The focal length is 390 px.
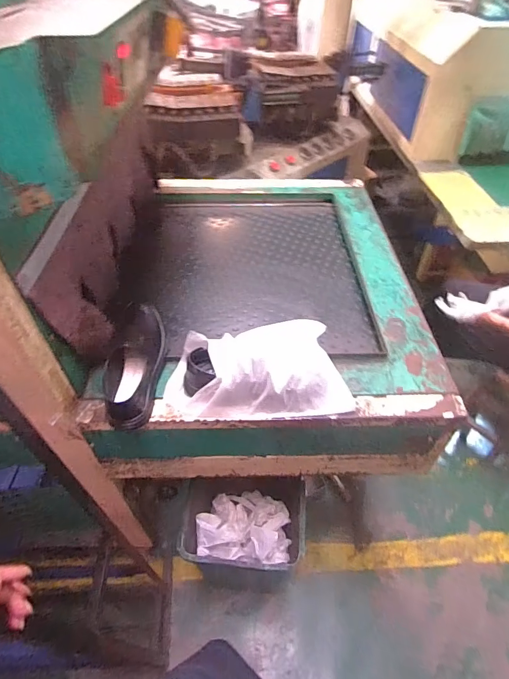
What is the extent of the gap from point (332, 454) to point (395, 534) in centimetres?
87.4

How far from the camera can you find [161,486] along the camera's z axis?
4.521 ft

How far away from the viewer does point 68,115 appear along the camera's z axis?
1.590 ft

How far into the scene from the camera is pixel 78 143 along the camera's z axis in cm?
51.0

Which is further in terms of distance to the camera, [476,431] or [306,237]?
[476,431]

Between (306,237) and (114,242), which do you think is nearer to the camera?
(114,242)

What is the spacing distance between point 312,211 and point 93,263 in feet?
2.485

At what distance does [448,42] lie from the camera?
5.617ft

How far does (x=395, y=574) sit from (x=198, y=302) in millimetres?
1199

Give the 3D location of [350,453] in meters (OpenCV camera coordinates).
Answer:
(0.212, 0.250, 0.856)

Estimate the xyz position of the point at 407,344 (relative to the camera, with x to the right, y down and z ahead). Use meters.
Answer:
(0.341, 0.012, 0.868)

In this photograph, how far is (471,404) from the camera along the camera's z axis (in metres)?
1.865

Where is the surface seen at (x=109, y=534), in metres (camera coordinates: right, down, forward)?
(-0.286, 0.384, 0.769)

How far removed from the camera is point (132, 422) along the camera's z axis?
72.4cm

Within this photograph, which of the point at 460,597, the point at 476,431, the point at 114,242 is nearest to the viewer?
the point at 114,242

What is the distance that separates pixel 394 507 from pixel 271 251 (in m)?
1.103

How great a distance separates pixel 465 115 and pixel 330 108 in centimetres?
65.7

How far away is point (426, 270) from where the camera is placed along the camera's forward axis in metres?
2.222

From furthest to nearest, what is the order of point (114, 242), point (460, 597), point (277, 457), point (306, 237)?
point (460, 597), point (306, 237), point (114, 242), point (277, 457)

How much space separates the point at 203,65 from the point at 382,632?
241.3cm

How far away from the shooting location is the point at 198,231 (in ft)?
4.076

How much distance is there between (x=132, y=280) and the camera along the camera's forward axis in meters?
1.038

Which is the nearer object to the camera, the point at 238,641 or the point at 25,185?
the point at 25,185
